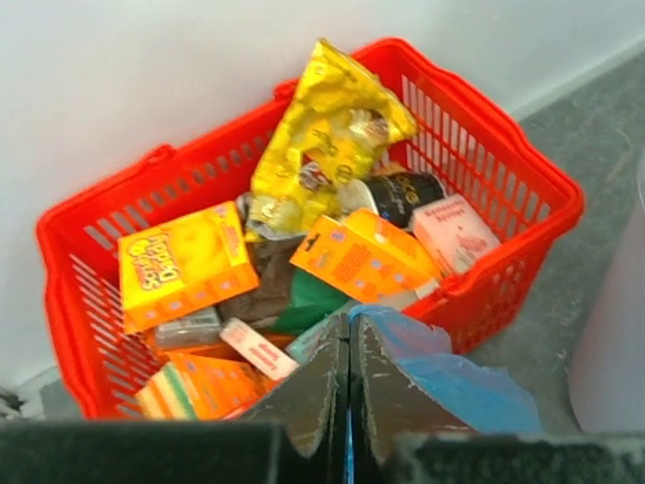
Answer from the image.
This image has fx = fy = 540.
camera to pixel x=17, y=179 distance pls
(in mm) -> 560 millimeters
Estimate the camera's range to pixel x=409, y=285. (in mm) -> 572 millimeters
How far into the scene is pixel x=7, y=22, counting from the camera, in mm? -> 465 millimeters
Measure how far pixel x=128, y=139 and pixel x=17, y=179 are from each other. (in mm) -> 114 millimeters
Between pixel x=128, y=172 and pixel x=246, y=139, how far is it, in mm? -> 130 millimeters
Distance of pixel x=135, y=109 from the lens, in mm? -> 567 millimeters
